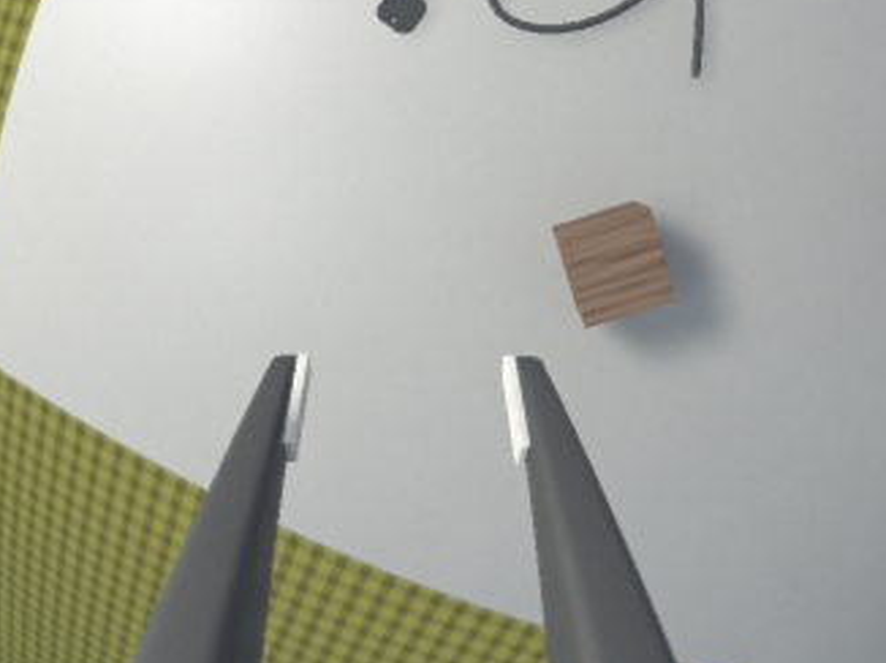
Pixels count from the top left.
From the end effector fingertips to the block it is 0.230 m.
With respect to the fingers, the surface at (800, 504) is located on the right.
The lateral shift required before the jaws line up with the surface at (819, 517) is 0.295 m to the right.
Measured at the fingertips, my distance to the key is 0.299 m.
